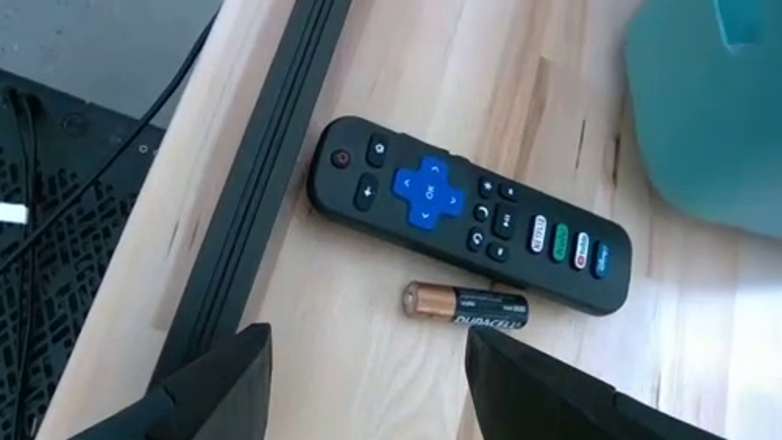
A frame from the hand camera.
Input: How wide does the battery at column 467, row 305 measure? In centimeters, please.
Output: Probably around 1.4 cm.
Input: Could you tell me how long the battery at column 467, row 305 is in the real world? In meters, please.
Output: 0.051 m.
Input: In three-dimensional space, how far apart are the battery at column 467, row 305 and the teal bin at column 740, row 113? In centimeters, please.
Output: ~11.7 cm
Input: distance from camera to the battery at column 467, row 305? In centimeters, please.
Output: That's 18.9 cm.
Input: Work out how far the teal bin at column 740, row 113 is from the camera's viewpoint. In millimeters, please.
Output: About 177 mm.
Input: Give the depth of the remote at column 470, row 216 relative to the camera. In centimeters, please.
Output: 18.9 cm or so.
